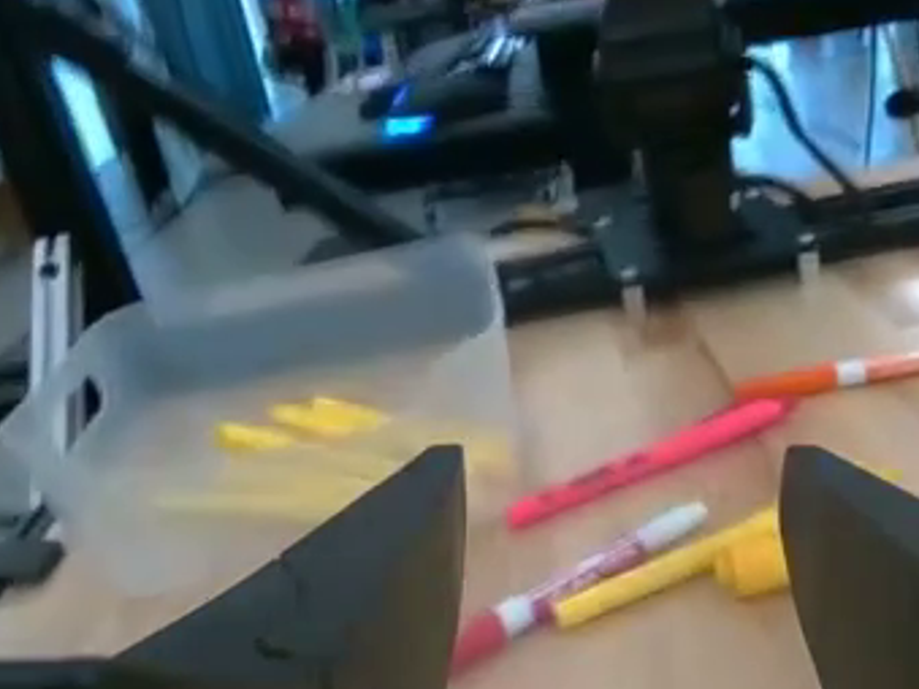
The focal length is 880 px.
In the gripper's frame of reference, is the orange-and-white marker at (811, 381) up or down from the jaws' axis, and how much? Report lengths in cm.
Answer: You'd move 10.6 cm down.
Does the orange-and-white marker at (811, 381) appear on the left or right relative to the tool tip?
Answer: Should be right.
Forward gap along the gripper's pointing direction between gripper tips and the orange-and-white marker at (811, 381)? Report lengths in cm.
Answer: Estimated 27.3 cm.
